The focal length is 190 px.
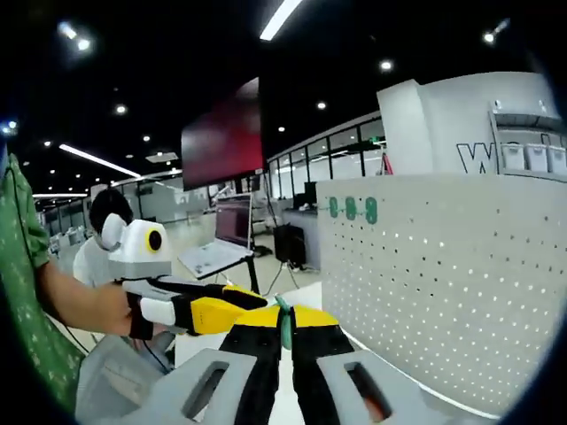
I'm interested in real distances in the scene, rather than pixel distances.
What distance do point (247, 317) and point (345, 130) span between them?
4.563m

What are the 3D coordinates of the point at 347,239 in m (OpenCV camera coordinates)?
(0.121, 0.041, 0.357)

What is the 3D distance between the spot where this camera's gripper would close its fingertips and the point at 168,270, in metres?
0.165

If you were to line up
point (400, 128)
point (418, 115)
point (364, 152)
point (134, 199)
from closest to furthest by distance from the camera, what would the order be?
1. point (418, 115)
2. point (400, 128)
3. point (364, 152)
4. point (134, 199)

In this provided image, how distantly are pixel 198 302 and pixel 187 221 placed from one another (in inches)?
250.00

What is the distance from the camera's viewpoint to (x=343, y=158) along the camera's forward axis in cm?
415.4

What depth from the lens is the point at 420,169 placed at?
6.156ft

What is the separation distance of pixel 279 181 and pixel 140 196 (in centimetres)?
492.2

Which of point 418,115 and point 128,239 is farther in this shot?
point 418,115

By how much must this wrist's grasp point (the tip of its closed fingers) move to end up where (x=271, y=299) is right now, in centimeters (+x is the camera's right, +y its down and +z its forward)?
(-6.2, 21.8, 46.5)

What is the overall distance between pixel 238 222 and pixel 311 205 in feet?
7.389

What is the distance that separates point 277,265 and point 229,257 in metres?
2.207

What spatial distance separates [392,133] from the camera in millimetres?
2146

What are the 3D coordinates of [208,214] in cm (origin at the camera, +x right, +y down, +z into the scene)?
(-170.1, -9.4, 385.1)

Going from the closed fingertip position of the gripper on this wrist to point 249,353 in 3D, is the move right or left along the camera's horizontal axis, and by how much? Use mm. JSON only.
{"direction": "left", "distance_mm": 25}

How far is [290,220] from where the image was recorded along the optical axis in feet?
9.782

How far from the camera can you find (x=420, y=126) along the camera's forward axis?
1702 millimetres

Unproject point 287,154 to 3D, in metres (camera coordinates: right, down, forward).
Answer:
(0.032, -2.036, 5.666)

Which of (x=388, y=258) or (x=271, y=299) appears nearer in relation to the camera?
(x=388, y=258)

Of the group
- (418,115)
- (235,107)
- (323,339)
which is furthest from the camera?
(418,115)

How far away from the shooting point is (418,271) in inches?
8.41

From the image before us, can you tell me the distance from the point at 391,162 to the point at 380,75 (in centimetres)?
158.8

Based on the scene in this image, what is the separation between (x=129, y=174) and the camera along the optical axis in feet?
15.356

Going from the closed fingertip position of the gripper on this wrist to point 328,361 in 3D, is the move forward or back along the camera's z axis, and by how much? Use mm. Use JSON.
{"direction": "back", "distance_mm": 76}

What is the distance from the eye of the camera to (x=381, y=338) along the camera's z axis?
0.923ft

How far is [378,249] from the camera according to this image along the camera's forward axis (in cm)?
28.5

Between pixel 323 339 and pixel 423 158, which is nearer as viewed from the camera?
pixel 323 339
